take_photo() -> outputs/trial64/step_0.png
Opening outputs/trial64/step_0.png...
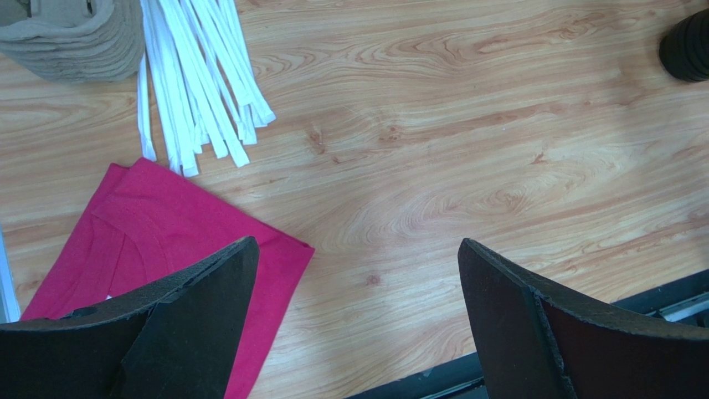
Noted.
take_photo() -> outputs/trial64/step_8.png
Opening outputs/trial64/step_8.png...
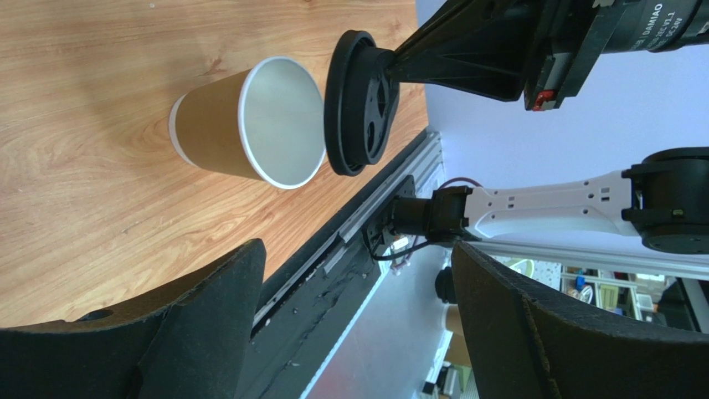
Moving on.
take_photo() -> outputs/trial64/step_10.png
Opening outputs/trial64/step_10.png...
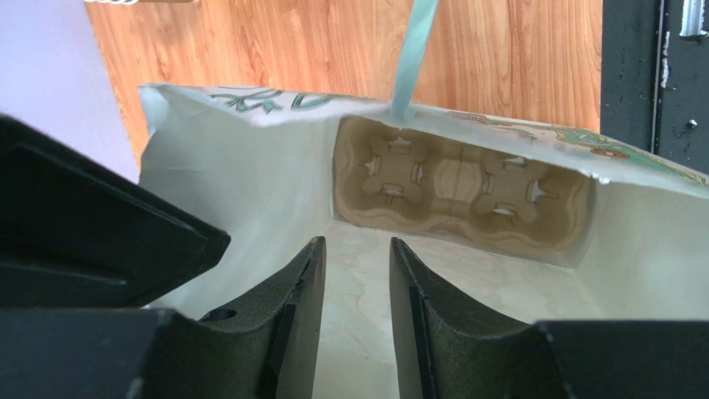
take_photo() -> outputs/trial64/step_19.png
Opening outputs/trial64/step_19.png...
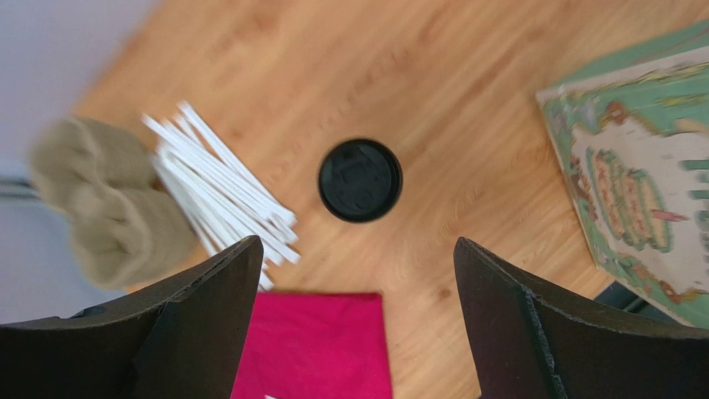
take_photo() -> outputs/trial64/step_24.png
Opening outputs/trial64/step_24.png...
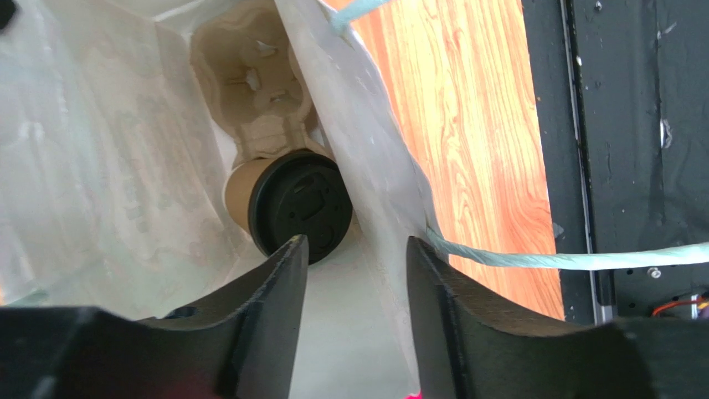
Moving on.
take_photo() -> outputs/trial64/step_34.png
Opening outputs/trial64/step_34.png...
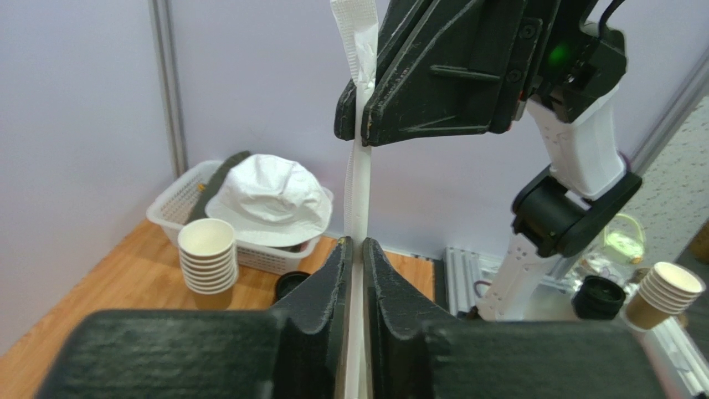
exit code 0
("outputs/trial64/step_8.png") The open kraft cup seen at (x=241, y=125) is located four inches from the end effector's fingertips.
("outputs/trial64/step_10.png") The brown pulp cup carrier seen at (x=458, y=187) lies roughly seven inches from the fingertips.
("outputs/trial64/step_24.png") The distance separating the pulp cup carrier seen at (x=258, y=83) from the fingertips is ten inches.
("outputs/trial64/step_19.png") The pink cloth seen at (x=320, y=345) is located fourteen inches from the end effector's fingertips.
